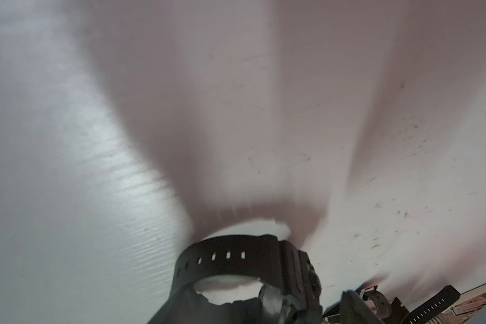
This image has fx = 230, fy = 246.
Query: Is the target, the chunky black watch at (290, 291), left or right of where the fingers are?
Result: right
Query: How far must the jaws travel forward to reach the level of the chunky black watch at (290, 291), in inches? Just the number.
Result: 0.6
